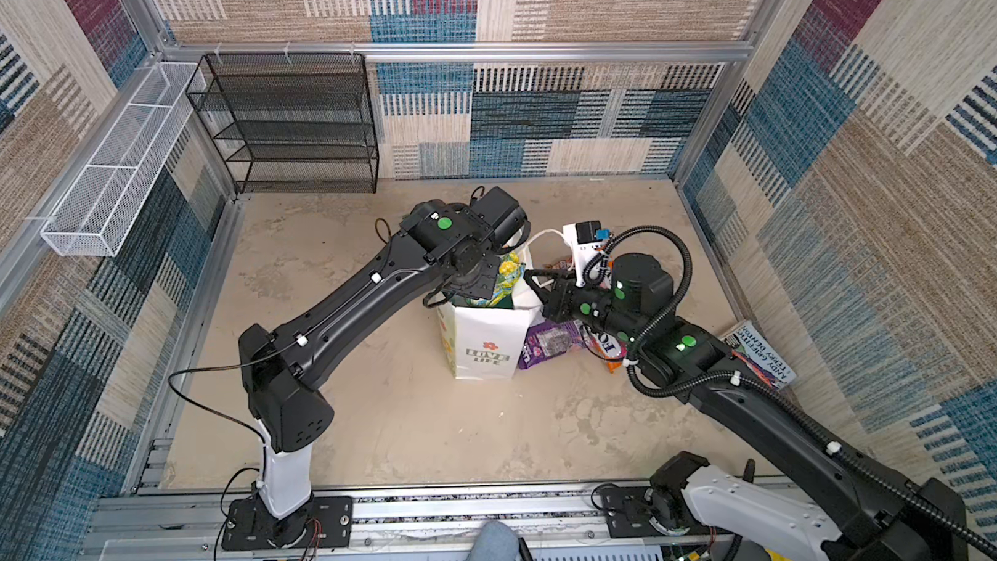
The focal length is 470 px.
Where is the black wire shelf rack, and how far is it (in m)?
(293, 122), 1.135 m
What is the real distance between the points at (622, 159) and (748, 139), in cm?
30.2
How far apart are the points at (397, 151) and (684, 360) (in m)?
0.85
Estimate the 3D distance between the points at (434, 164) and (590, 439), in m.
0.74
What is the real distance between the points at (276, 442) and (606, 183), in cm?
103.1
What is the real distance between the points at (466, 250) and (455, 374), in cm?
46.0
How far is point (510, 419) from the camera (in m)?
0.85
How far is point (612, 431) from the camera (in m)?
0.84
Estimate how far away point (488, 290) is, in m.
0.67
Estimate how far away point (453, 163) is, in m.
1.24
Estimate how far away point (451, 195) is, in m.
1.23
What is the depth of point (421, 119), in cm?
114.2
